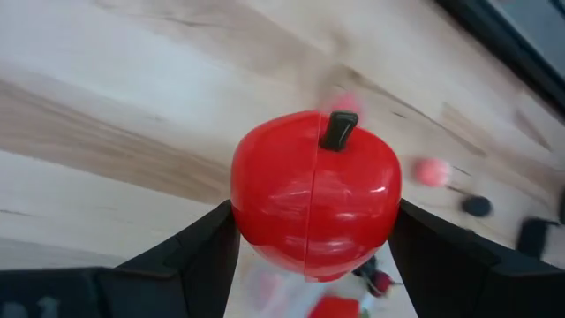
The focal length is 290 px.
For the red apple-shaped toy, is its width over 110 mm?
[A] Yes
[B] No
Answer: B
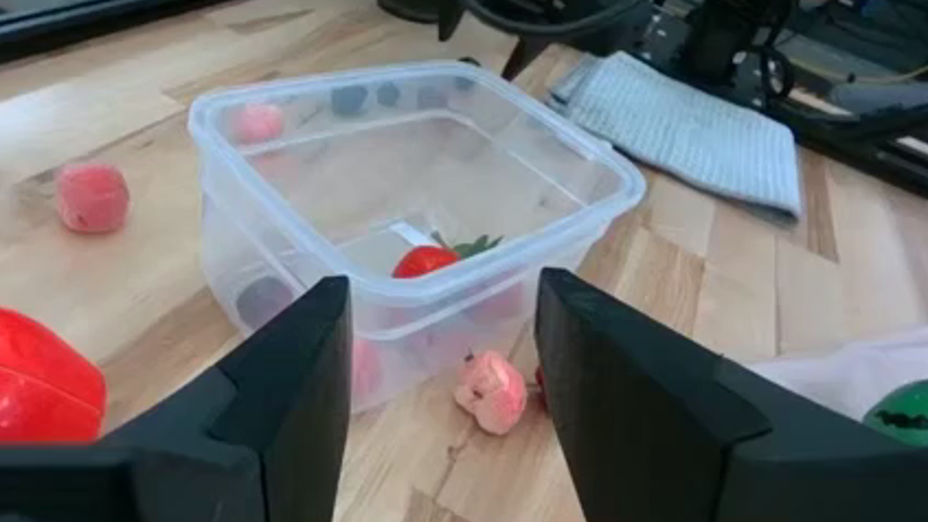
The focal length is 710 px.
For the pink berry at (93, 194), is its width over 71 mm?
[A] Yes
[B] No
Answer: B
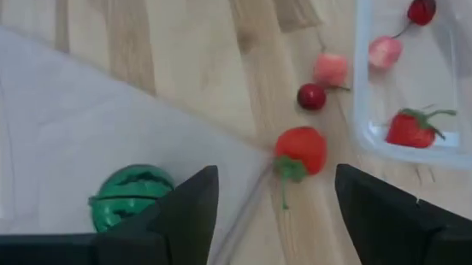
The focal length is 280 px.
For the cherry at (312, 96), is its width over 60 mm?
[A] No
[B] Yes
Answer: A
